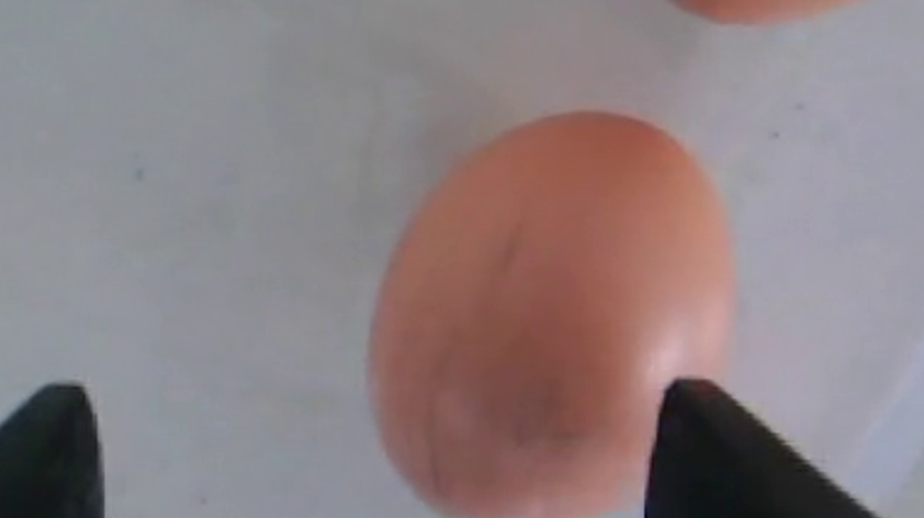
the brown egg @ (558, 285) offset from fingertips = Right 2.0 centimetres, up 1.2 centimetres, forward 1.6 centimetres.
